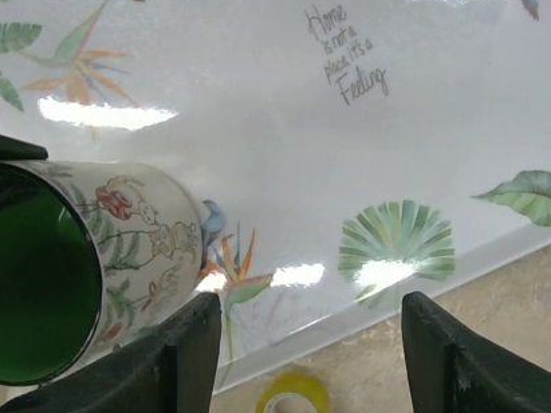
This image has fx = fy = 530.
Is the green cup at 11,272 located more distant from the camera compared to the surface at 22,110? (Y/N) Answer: N
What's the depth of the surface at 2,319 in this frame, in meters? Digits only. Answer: 0.269
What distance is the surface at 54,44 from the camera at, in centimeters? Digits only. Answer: 34.4
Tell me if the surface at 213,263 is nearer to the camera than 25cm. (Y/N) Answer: N
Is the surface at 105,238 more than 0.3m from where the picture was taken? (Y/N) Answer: N
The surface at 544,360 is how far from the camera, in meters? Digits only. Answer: 0.310
